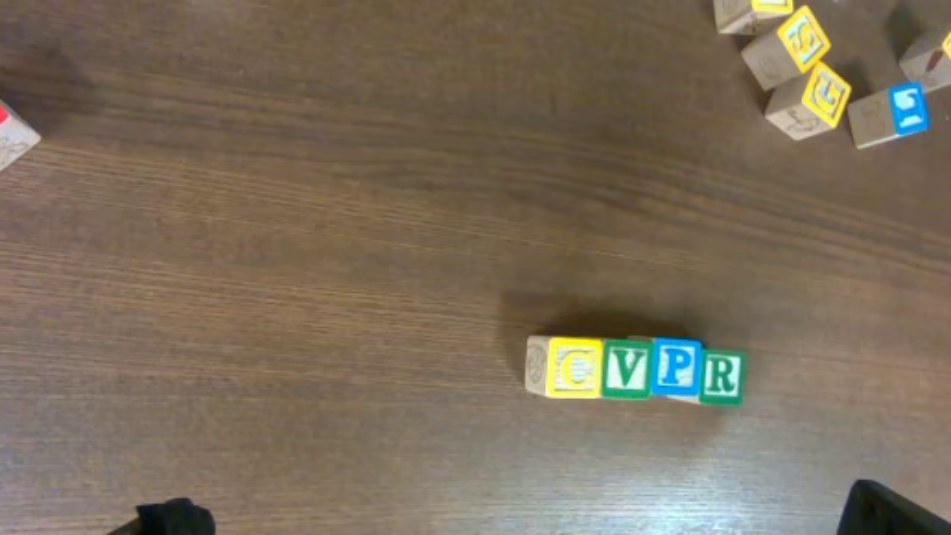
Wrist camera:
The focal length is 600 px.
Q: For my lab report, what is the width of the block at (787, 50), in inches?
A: roughly 1.2 inches
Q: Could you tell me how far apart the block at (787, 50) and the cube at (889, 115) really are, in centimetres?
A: roughly 9.2 centimetres
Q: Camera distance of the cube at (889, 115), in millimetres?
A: roughly 381 millimetres
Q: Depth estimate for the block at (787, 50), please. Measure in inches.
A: roughly 13.7 inches
